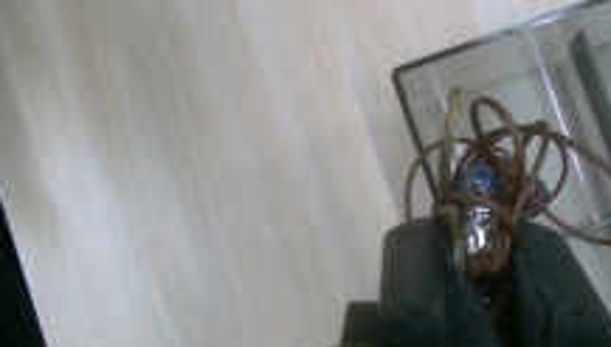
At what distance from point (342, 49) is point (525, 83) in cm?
6.7

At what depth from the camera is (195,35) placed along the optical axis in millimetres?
242

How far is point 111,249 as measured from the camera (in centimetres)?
24.1

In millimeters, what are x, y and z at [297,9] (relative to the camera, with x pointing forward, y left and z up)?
(234, 2, 60)

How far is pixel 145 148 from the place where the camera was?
0.242 meters

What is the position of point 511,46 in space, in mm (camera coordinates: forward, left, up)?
(182, -63, 39)

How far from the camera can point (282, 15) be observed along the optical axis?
9.26 inches

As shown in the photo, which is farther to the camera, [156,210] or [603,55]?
[156,210]

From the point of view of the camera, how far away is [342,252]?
221 mm

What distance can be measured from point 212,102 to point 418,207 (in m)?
0.085

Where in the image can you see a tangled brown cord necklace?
(505,176)

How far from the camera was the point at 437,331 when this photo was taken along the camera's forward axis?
74 mm

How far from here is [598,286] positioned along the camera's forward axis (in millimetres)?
198

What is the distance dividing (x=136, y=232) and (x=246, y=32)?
8.5 centimetres

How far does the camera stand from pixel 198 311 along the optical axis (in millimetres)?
231

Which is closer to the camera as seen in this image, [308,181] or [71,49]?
[308,181]

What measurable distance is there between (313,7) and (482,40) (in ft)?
0.255
